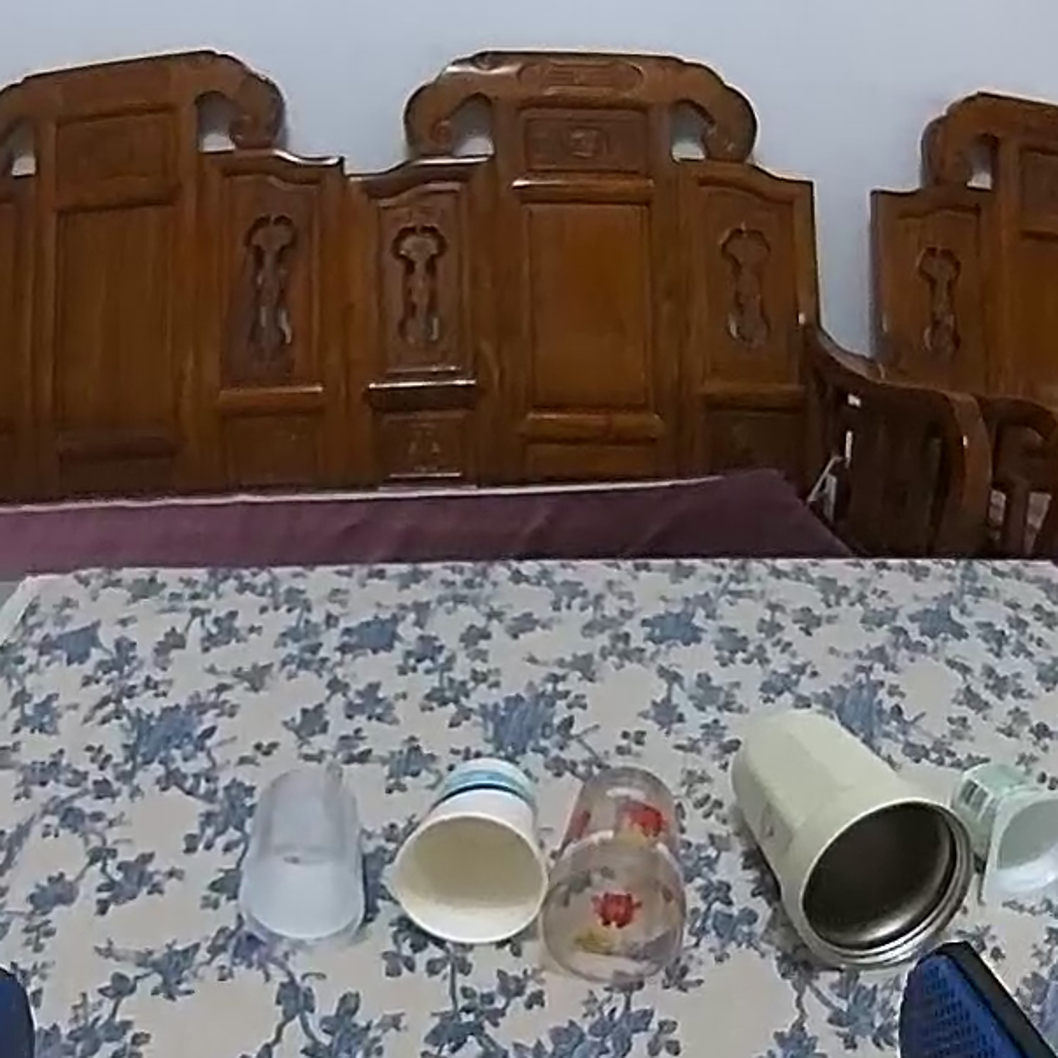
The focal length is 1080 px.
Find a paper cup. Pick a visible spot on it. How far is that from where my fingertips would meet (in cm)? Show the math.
Where the fingertips would meet: at (471, 938), depth ≈ 13.1 cm
Paper cup: at (468, 850), depth ≈ 49.2 cm
Forward = object depth - fingertip depth = 49.2 - 13.1 = 36.1 cm
Right of the fingertips ≈ -0.2 cm
Down from the fingertips ≈ 5.4 cm
Total distance = sqrt(forward^2 + right^2 + down^2) = sqrt(36.1^2 + (-0.2)^2 + 5.4^2) = 36.5 cm
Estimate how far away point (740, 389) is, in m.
1.544
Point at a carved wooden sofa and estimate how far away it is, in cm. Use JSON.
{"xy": [296, 328], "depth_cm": 152.9}
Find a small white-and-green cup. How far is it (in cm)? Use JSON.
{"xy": [1018, 825], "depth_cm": 51.0}
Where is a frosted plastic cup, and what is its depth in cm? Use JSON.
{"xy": [302, 864], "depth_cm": 49.3}
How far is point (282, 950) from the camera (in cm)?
49.8
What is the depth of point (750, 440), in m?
1.558
